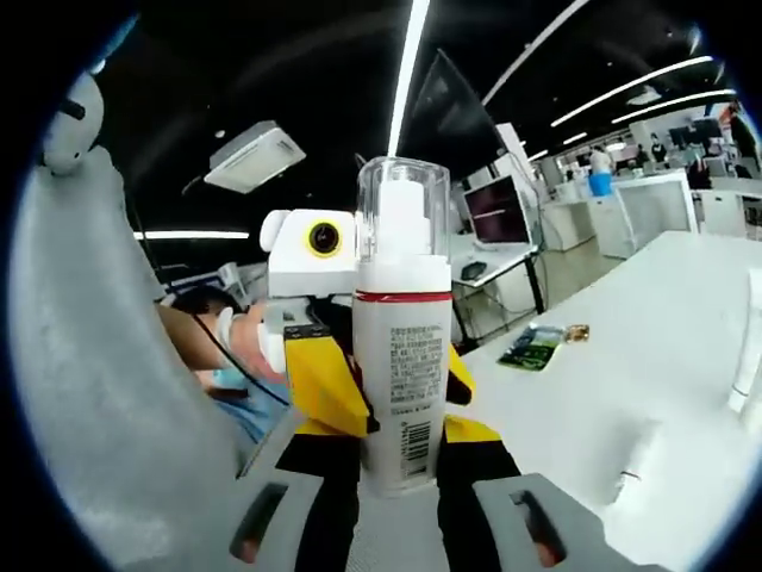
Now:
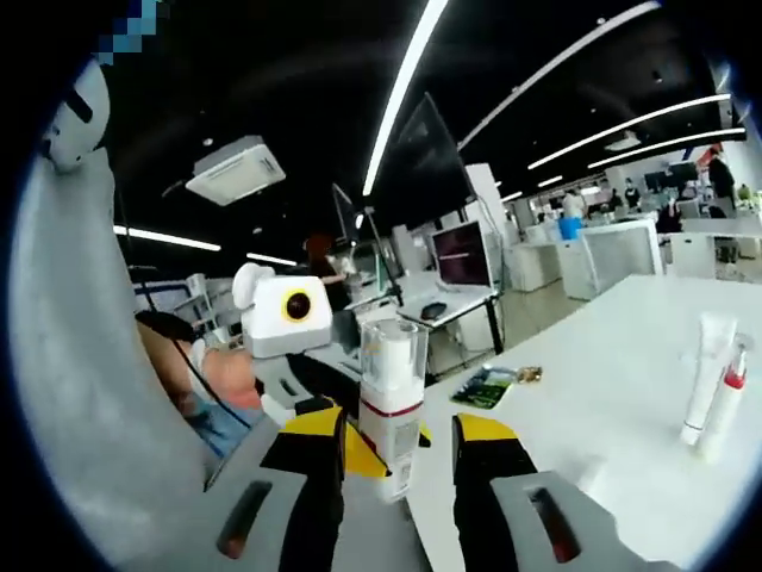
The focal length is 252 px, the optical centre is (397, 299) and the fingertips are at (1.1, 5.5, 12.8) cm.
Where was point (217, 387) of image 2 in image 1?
[242, 357]
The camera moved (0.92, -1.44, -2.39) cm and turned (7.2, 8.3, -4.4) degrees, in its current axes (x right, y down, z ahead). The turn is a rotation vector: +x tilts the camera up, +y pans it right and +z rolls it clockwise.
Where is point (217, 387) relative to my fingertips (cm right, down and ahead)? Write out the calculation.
Same point in image 1: (242, 357)
Lens distortion: too large to triangulate
Depth ≈ 20.6 cm
Right of the camera ≈ -19.2 cm
Down from the camera ≈ 9.5 cm
Offset = (right, down, depth) − fingertips = (-19.2, 9.5, 20.6) − (1.1, 5.5, 12.8) = (-20.3, 4.0, 7.8) cm
Between the fingers? no
